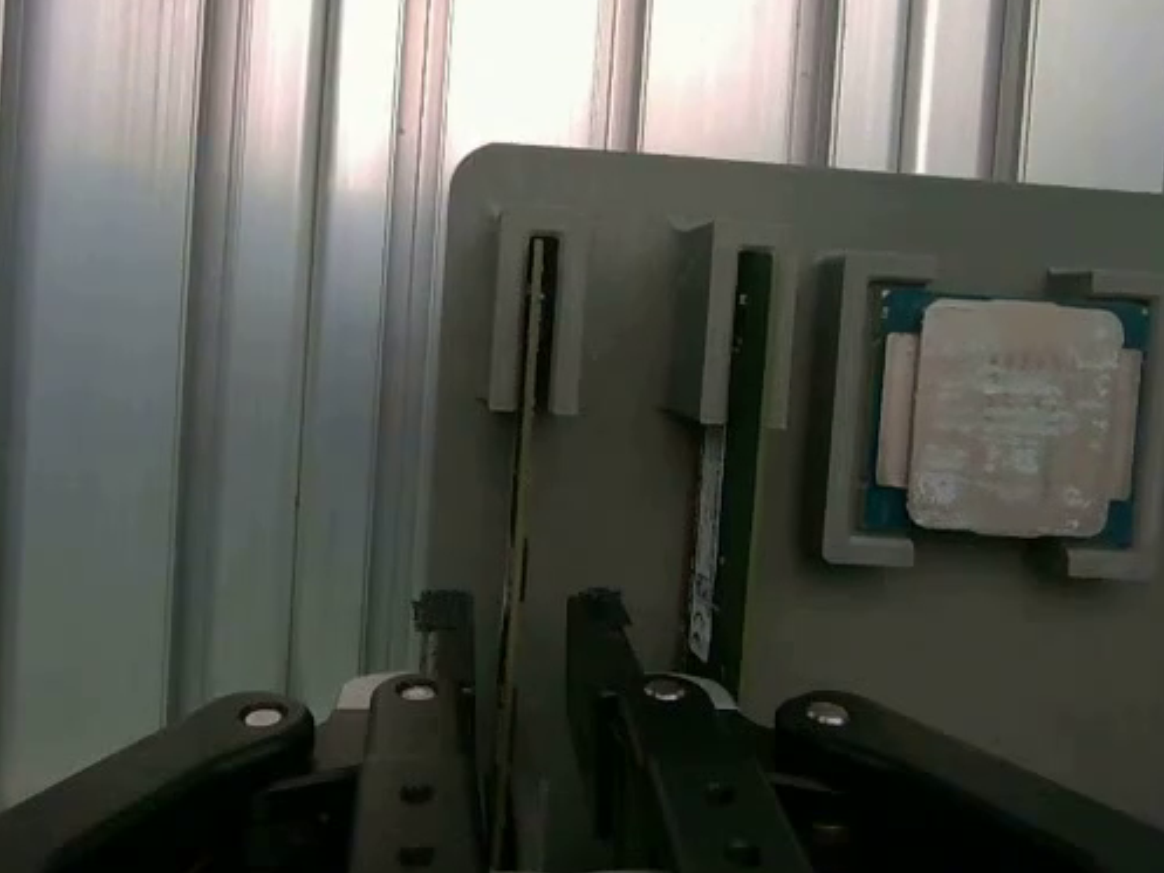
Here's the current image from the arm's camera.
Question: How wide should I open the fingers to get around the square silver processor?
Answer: Roughly 4.1cm.

